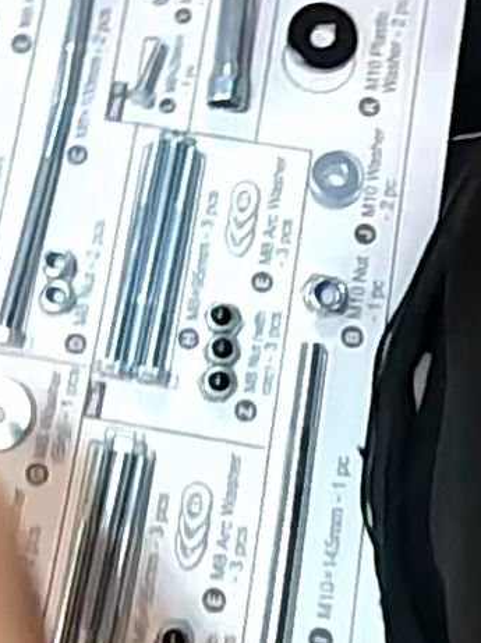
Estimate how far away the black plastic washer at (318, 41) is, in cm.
38.1
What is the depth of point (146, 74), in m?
0.380
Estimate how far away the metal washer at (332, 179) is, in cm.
37.3
